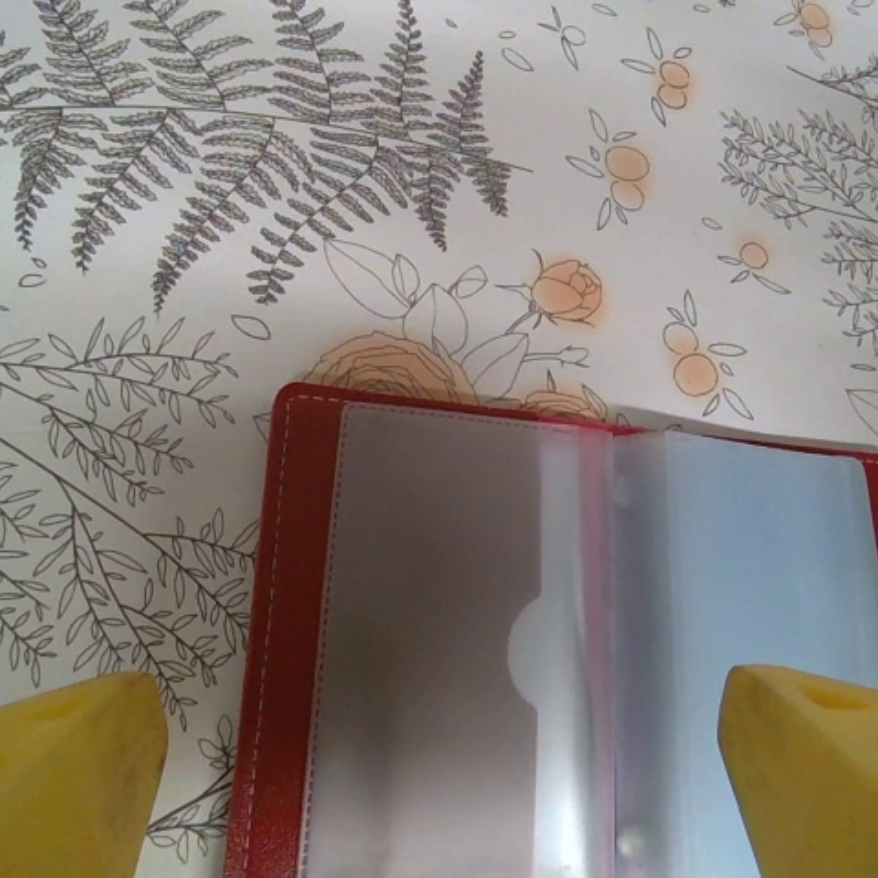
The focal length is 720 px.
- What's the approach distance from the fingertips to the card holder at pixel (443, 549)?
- 58 mm
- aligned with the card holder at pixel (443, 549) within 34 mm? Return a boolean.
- true
